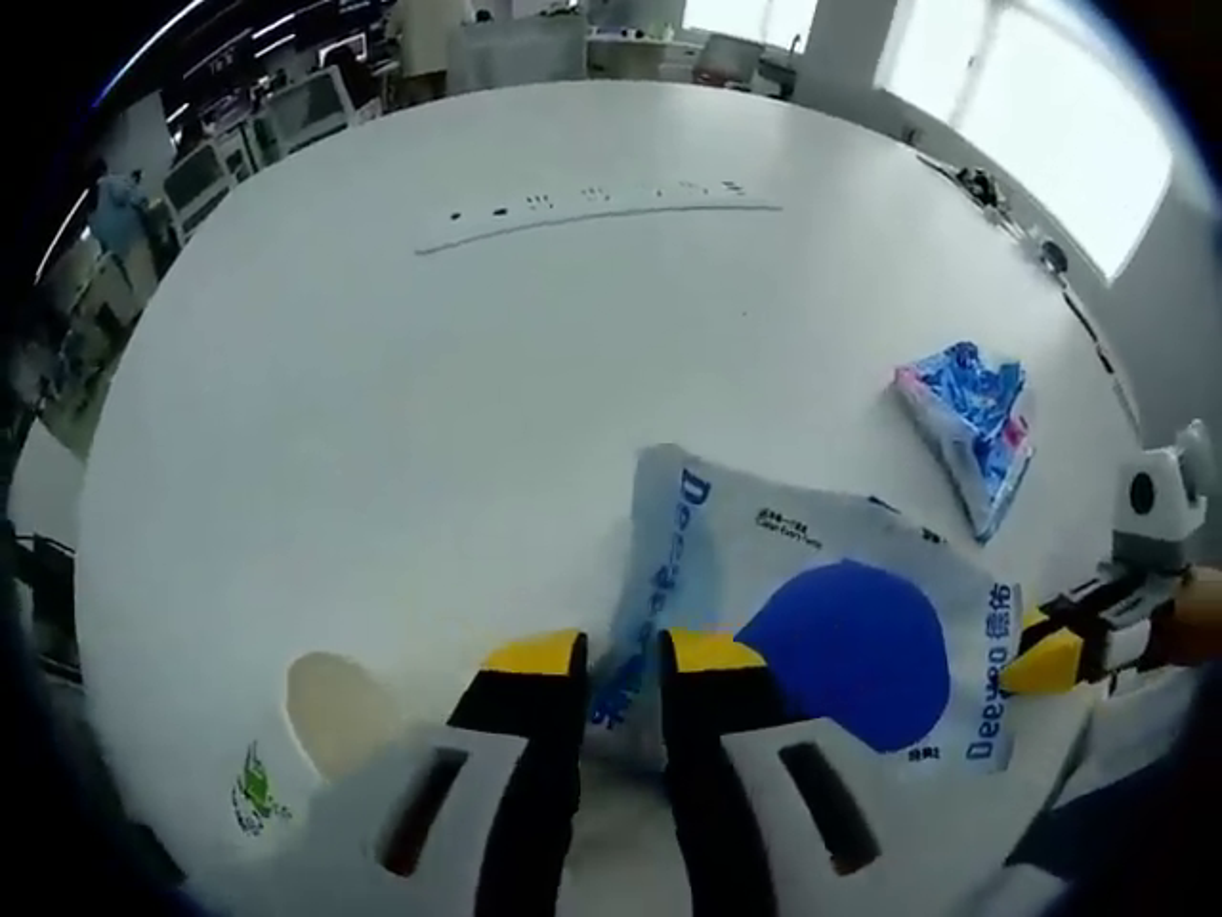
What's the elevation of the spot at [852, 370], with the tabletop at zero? Its height is 0.0 inches.
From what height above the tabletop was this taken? The camera is at 5.5 inches.
